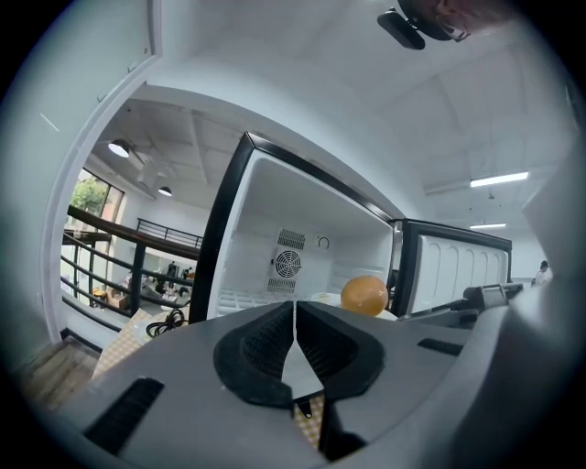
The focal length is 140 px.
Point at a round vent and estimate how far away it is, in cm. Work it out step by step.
Location: (287, 265)
Edge pixels: (279, 254), (297, 273)
Span in pixels = √((297 − 279)² + (273 − 254)²) = 26 px
Physical span ≈ 8.2 cm
Distance from the camera = focal length × physical span ÷ span in pixels = 140 × 8.2 ÷ 26 = 44.2 cm
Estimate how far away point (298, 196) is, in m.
0.265
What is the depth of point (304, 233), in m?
0.441
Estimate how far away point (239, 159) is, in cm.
15.7
